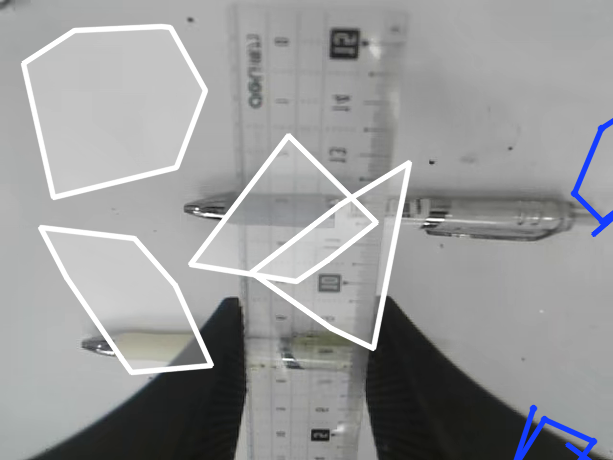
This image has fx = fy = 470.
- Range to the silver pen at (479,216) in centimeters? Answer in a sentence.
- The silver pen at (479,216) is at a depth of 16.8 cm.
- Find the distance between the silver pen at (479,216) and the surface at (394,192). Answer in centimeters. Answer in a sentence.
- The direct distance between the silver pen at (479,216) and the surface at (394,192) works out to 3.1 cm.
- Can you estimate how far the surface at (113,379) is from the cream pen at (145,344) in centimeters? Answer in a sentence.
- The 3D distance between the cream pen at (145,344) and the surface at (113,379) comes to 3.6 cm.
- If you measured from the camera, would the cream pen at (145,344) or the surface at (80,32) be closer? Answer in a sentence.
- Weighing the cream pen at (145,344) against the surface at (80,32) for camera distance, the nearer is the surface at (80,32).
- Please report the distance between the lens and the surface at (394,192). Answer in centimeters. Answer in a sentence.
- The distance between the lens and the surface at (394,192) is 17.4 cm.
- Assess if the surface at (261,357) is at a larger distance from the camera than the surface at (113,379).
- nope
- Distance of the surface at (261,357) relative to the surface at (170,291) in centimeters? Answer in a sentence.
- As the crow flies, the surface at (170,291) to the surface at (261,357) is 9.0 cm.
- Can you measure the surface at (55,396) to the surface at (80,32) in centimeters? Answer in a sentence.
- Going straight from the surface at (55,396) to the surface at (80,32) covers 17.2 cm.
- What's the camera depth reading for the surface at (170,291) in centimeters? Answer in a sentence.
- The surface at (170,291) has a depth from the camera of 19.9 cm.
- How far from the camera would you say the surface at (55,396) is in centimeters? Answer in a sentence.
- The surface at (55,396) appears at a camera distance of 22.9 cm.
